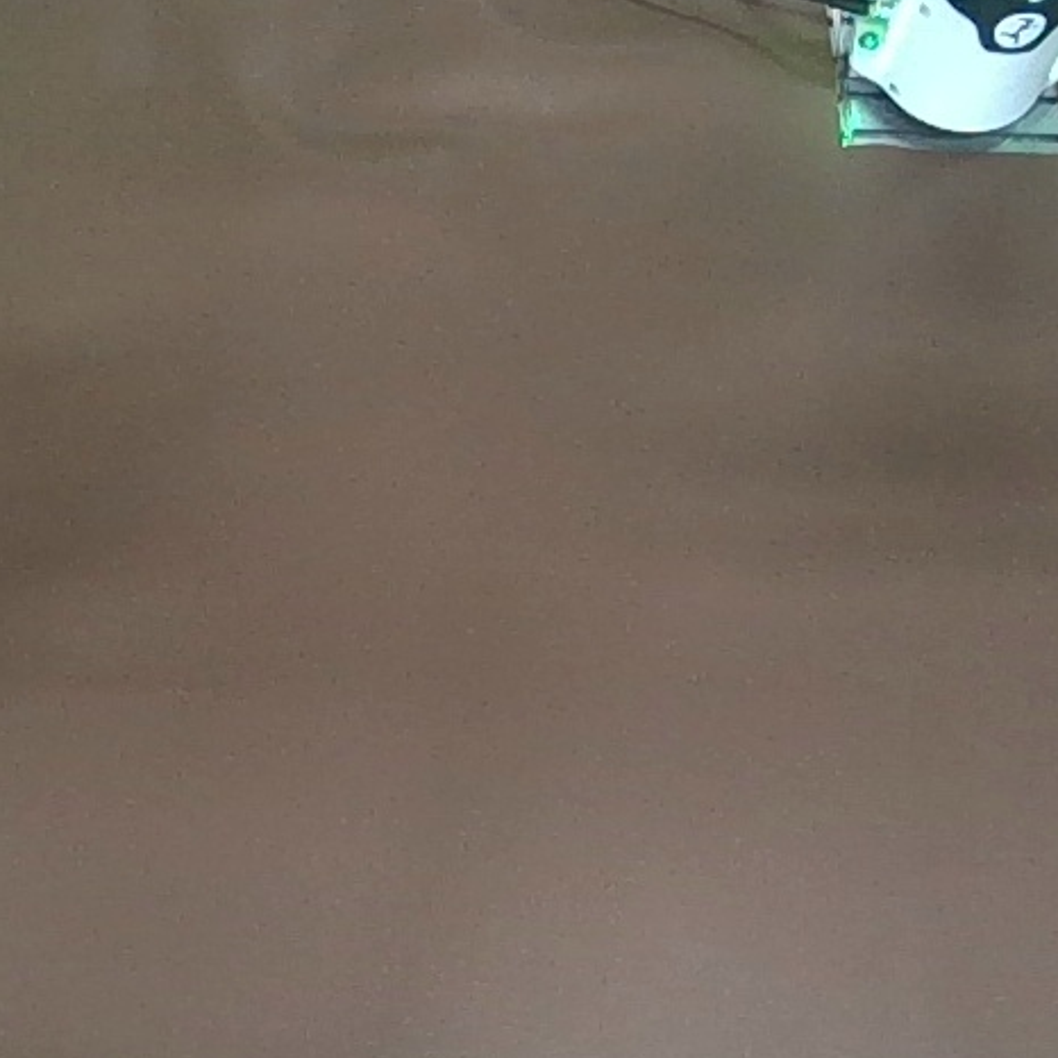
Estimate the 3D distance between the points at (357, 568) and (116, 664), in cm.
19.5
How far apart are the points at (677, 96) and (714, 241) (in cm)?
14.3
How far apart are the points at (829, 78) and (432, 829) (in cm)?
73.7
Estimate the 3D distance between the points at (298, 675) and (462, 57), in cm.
55.2
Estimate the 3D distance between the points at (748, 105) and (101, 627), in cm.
70.2
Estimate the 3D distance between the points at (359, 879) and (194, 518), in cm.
30.5
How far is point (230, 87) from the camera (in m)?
1.240
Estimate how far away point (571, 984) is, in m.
1.026
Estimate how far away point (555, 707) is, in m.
1.089
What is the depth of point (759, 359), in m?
1.180
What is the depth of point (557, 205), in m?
1.223
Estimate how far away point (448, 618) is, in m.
1.110
